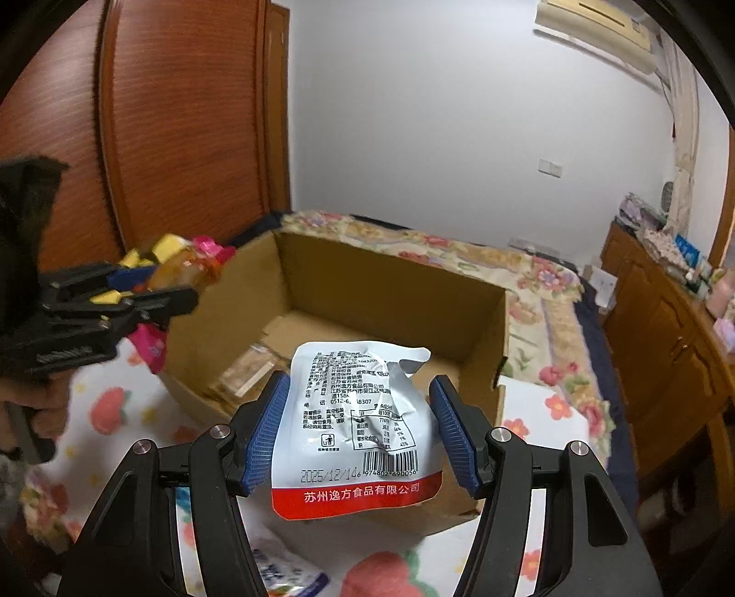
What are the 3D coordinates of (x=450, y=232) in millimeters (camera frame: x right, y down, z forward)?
(666, -532, 1959)

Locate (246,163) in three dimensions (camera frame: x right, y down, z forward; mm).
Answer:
(-476, -593, 1014)

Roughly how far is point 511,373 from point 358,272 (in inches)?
22.04

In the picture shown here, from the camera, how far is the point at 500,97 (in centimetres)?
125.6

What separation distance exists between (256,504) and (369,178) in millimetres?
2080

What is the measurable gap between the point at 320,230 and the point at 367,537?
120.1cm

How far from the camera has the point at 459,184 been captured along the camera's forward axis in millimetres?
1729

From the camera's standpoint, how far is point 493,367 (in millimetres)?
215

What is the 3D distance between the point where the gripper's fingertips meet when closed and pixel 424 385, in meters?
0.21

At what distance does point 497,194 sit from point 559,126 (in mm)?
692

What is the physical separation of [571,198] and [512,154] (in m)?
0.52

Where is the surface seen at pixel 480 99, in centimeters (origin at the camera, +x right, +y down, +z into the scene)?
(75.9, -129.4, 132.2)

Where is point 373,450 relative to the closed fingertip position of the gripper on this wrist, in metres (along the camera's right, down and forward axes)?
(0.004, 0.017, -0.036)

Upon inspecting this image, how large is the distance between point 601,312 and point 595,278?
227 mm

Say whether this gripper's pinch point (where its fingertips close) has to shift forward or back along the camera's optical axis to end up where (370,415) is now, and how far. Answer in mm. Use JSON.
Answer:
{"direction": "back", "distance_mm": 28}

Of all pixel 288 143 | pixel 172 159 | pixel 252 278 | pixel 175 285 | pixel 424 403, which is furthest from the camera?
pixel 288 143

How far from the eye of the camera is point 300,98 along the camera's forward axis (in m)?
1.72

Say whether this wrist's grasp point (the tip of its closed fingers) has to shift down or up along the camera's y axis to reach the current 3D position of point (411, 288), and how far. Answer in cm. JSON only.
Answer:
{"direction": "up", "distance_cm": 5.5}

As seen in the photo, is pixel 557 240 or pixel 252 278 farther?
pixel 557 240

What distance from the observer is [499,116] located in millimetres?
1341

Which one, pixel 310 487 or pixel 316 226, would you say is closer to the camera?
pixel 310 487

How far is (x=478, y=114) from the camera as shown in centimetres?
138.9

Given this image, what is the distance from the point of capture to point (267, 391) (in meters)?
0.10

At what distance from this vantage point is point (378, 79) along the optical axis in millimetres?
1466

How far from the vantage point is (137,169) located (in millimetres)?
568

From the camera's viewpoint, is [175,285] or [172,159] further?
[172,159]

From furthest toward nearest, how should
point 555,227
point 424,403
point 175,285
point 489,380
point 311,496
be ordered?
point 555,227 → point 489,380 → point 175,285 → point 424,403 → point 311,496
